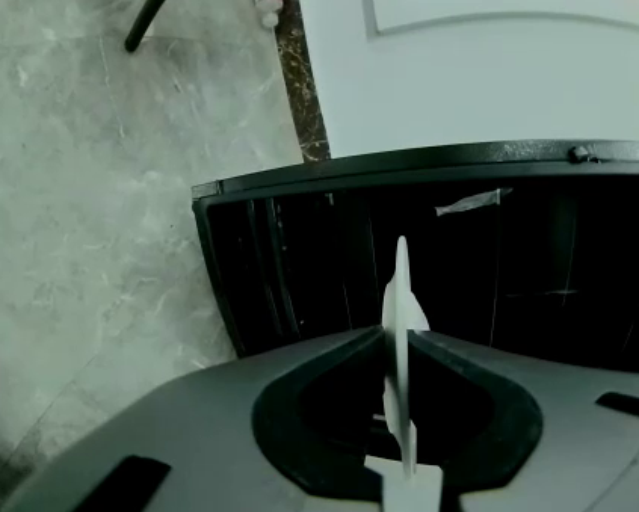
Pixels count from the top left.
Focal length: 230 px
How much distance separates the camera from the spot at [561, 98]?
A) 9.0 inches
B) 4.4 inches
A) 9.0 inches
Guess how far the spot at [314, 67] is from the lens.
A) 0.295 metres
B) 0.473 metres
B) 0.473 metres
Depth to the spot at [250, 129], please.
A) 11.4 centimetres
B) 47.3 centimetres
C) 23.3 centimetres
B) 47.3 centimetres
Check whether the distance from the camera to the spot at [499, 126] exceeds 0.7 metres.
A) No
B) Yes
A) No
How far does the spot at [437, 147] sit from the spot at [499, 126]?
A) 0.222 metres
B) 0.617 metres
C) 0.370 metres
C) 0.370 metres
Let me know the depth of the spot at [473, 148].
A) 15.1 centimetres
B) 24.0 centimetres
A) 15.1 centimetres
